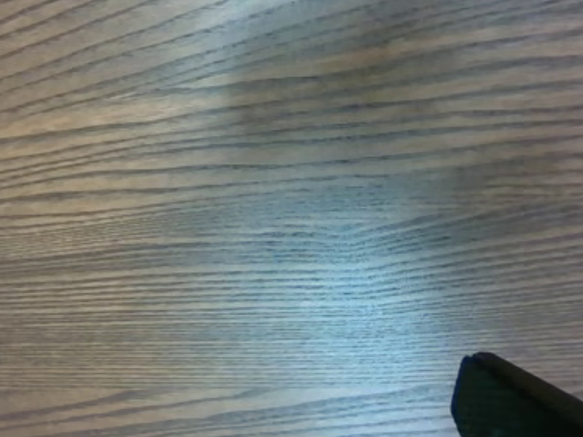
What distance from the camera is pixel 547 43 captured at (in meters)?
0.19

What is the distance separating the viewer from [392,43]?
0.19 meters

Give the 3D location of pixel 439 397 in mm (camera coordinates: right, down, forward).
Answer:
(70, 86, 261)

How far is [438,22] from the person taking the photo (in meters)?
0.19

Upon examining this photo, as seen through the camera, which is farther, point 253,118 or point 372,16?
point 253,118

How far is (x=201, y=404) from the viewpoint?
0.28 meters

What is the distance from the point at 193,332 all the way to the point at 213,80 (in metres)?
0.13

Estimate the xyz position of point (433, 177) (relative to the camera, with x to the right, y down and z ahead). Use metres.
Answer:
(0.056, -0.017, 0.214)

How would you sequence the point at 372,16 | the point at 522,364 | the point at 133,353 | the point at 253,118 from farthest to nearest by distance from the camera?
the point at 133,353 → the point at 522,364 → the point at 253,118 → the point at 372,16

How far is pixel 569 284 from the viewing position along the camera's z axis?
0.23 m

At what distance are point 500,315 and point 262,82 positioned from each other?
0.14 meters

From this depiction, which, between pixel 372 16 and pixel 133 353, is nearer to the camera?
pixel 372 16

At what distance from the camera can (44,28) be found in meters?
0.20

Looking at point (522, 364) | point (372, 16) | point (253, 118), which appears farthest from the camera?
point (522, 364)

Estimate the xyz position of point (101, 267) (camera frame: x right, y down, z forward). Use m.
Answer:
(-0.097, 0.025, 0.251)

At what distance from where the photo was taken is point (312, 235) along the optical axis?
0.23m

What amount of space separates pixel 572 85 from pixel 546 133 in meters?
0.02

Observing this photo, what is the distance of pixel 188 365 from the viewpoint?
0.27m

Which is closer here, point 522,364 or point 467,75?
point 467,75

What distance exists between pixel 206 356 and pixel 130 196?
0.10 metres

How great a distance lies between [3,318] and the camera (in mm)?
274

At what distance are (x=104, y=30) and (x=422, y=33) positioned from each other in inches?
4.94

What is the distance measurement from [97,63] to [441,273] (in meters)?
0.17
